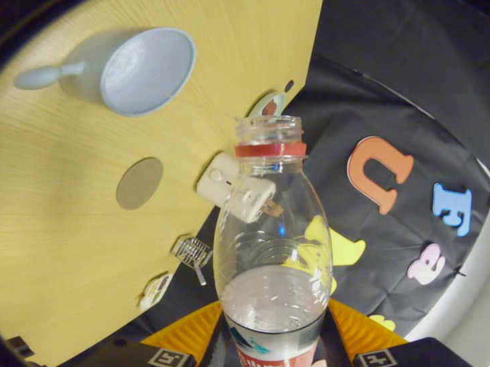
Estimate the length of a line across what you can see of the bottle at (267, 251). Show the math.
True size ≈ 5.8 cm
Endpoints: (212, 254), (331, 248)
Size in the image = √((331 - 212)² + (254 - 248)²) = 119 px
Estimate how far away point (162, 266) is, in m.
0.641
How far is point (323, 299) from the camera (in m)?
0.104
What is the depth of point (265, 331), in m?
0.097
